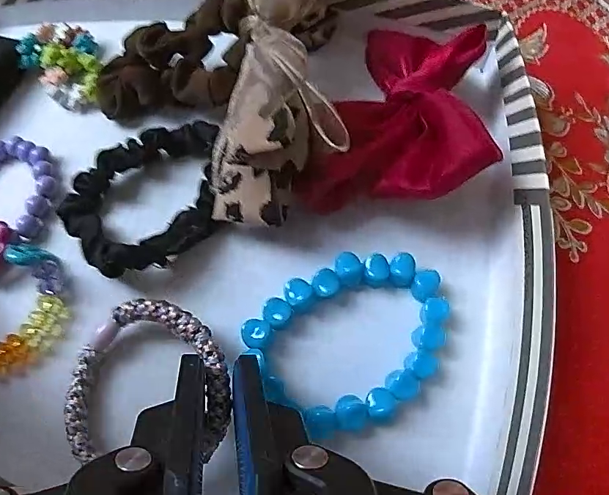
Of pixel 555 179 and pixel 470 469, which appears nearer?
pixel 470 469

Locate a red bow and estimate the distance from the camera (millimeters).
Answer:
(411, 139), 155 millimeters

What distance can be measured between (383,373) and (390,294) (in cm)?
2.7

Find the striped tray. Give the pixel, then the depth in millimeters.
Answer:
[525,117], 150 millimeters

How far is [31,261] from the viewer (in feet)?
0.456

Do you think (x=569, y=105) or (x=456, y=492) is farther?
(x=569, y=105)

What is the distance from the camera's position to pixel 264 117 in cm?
13.4

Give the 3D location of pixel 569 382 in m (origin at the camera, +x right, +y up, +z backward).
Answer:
(0.101, -0.047, -0.142)

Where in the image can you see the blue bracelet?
(352,337)

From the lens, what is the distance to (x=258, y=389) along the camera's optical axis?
10.3 centimetres

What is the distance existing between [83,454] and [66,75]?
169 millimetres

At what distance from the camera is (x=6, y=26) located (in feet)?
0.717

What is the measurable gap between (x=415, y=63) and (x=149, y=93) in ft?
0.372

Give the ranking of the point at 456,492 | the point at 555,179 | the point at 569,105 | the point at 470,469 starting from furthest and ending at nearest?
the point at 569,105 > the point at 555,179 > the point at 470,469 > the point at 456,492

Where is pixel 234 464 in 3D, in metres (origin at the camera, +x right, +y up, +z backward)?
(-0.019, -0.065, -0.124)

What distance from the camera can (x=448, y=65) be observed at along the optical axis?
0.161m

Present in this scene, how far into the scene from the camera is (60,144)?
0.177 meters

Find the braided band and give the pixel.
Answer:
(133, 330)

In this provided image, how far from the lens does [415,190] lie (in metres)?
0.144

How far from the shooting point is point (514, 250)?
0.145m

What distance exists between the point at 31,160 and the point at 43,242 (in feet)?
0.133
